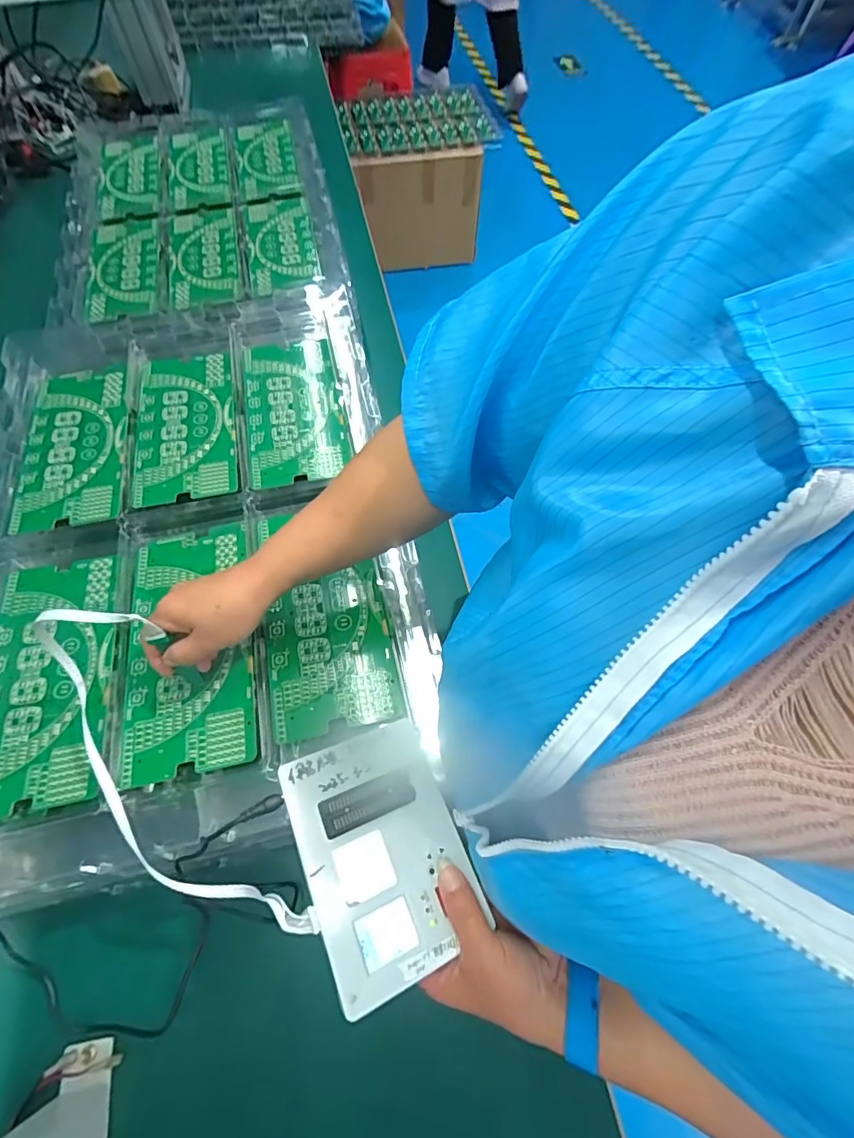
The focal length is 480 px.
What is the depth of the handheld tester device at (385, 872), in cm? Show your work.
Endpoints: (329, 746), (422, 978)
Physical size ≈ 17.8 cm
Apparent size = √((422 − 329)² + (978 − 746)²) = 250 px
Depth = focal length × physical size / apparent size = 480 × 17.8 / 250 = 34.2 cm
